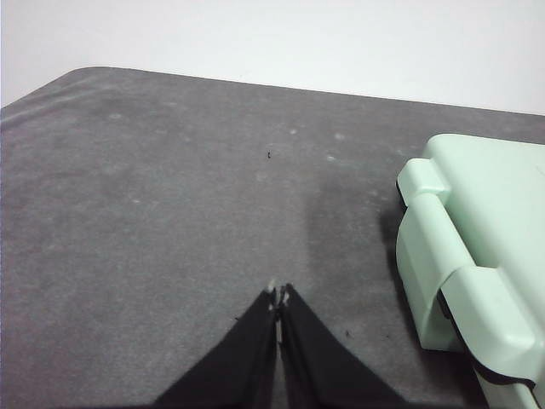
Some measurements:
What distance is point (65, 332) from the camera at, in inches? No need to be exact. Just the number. 9
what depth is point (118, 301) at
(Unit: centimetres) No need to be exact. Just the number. 26
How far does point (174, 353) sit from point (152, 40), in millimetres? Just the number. 573
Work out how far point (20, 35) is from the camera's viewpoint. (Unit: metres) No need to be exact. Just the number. 0.65
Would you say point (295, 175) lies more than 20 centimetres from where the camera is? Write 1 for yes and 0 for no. 1
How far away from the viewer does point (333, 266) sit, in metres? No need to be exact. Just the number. 0.31
